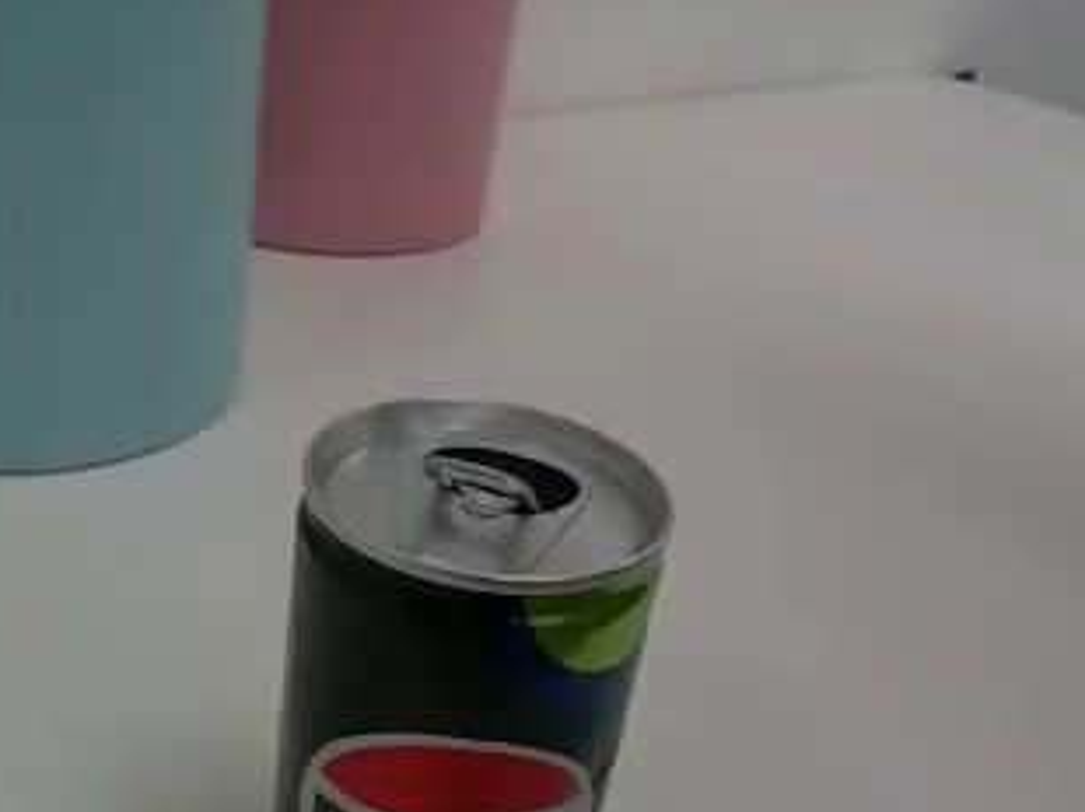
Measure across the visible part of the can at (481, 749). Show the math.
Real size ≈ 4.8 cm
Endpoints: (285, 724), (611, 767)
Apparent size = √((611 − 285)² + (767 − 724)²) = 329 px
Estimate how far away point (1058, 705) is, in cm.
33.6
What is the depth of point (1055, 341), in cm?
55.4
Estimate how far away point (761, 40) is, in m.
0.849
